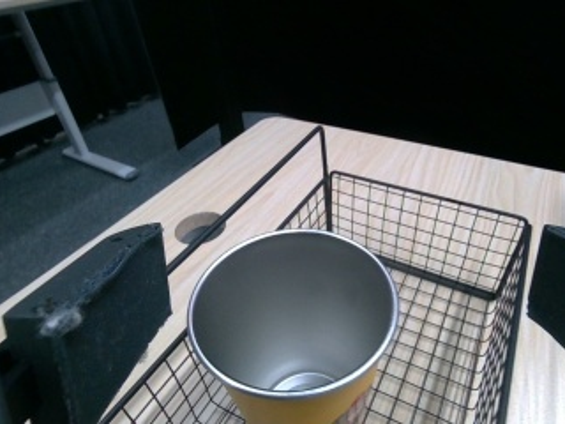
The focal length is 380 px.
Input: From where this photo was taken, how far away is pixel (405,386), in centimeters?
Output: 23.7 centimeters
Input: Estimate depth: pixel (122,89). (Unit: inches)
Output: 92.0 inches
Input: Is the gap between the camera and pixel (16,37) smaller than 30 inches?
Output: no
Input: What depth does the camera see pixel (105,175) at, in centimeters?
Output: 180.4 centimeters
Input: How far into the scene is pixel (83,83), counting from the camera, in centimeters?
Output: 215.9 centimeters
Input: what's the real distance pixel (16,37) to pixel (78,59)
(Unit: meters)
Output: 0.346 meters
